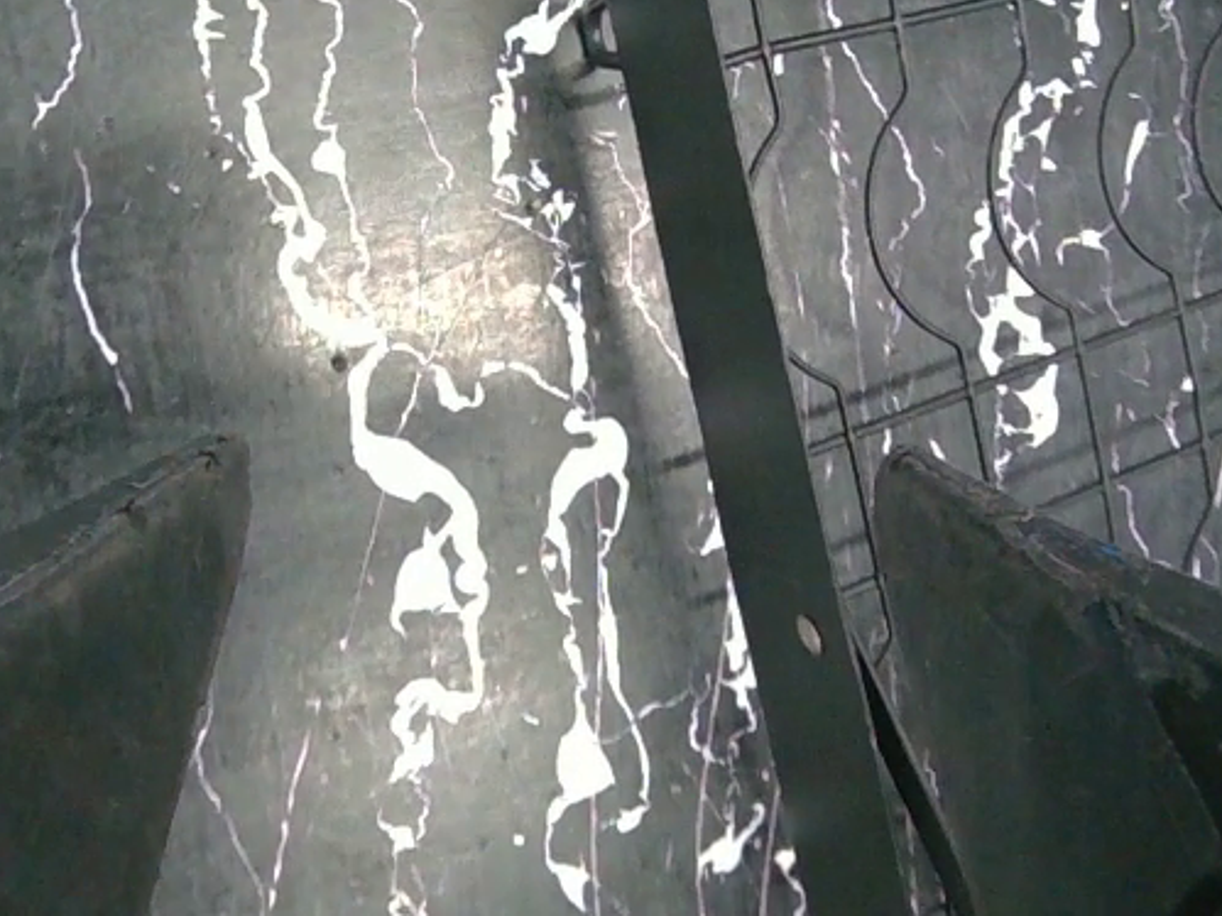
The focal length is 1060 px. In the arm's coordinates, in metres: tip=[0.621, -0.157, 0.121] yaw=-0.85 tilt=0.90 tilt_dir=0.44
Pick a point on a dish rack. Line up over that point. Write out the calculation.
Dish rack: pixel (1115, 206)
Going straight down, the gripper lands at: (422, 407)
Error right in the picture: about 0.199 m
Error up in the picture: about 0.052 m
Picture right, in the arm's axes = (cos(yaw), sin(yaw)) = (cos(-0.85), sin(-0.85)) = (0.660, -0.751)
Picture up, in the arm's axes = (-sin(yaw), cos(yaw)) = (0.751, 0.660)
Move = error right * picture right + error up * picture up = 0.199 * (0.660, -0.751) + 0.052 * (0.751, 0.660) = (0.170, -0.115) m
Goal = tip + move = (0.621, -0.157) + (0.170, -0.115) = (0.791, -0.272) m
Distance to move = sqrt(0.170^2 + (-0.115)^2) = 0.205 m
Lined up to begin with (within 0.02 m)? 0.205 >= 0.02, so no
